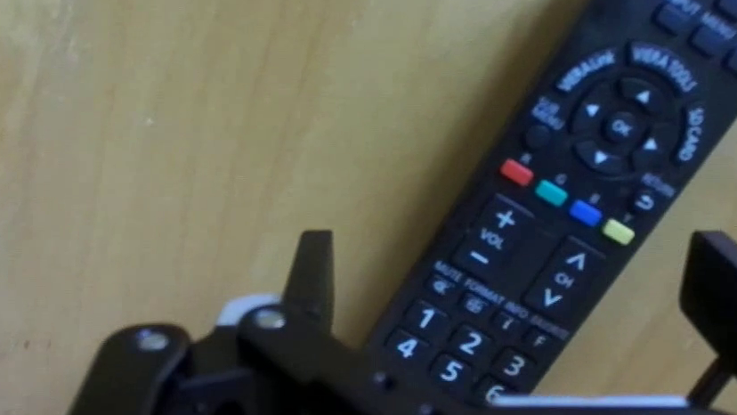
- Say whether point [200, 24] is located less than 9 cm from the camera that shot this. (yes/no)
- No
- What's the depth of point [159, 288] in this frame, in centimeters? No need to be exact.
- 22 cm
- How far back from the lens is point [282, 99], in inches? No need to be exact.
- 8 in
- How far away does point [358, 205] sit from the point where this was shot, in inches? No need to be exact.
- 8 in
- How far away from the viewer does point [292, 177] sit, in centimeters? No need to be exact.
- 20 cm
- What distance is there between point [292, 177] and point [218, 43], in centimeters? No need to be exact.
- 5 cm
